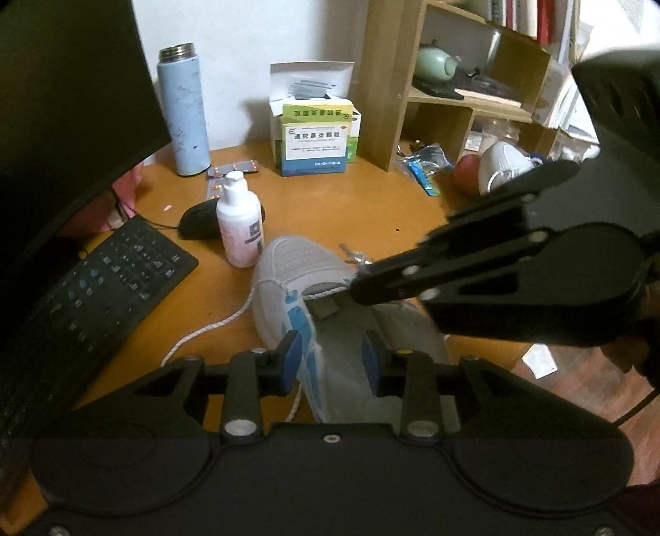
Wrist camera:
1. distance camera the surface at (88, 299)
It's about 252 mm away.
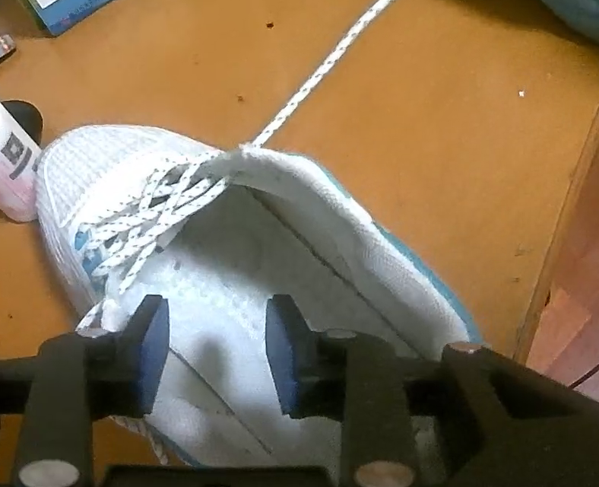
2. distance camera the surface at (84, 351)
It's about 95 mm away.
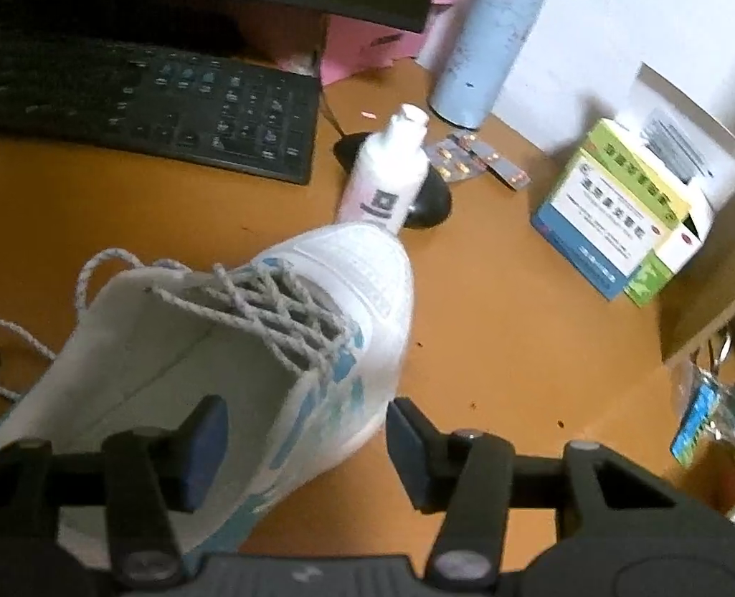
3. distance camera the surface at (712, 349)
It's about 446 mm away.
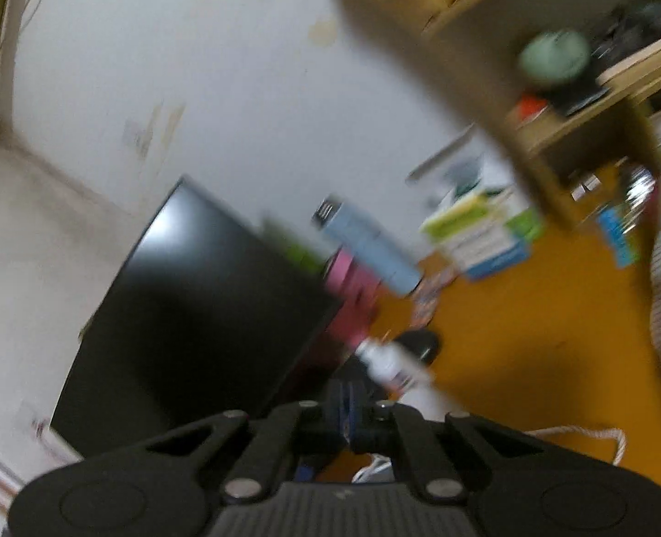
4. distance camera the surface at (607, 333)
It's about 242 mm away.
